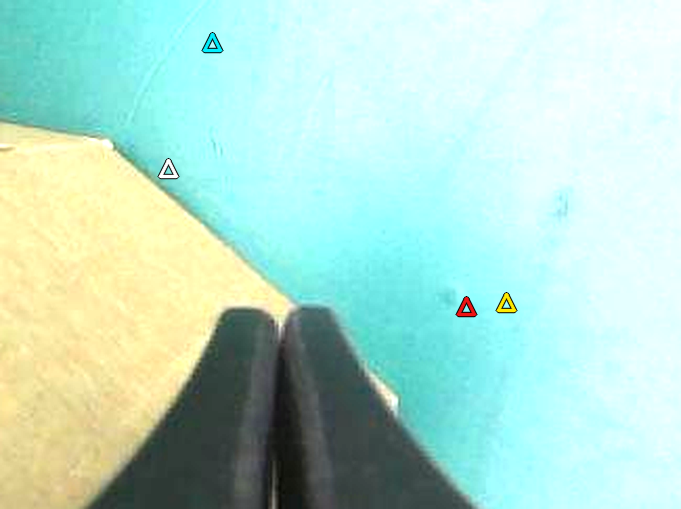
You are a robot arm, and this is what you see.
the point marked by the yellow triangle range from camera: 11.1 inches.
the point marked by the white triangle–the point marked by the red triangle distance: 3.5 inches.
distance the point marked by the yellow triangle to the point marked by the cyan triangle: 4.2 inches.
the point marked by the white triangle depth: 11.3 inches.
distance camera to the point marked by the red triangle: 11.2 inches.
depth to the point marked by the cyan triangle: 11.2 inches.
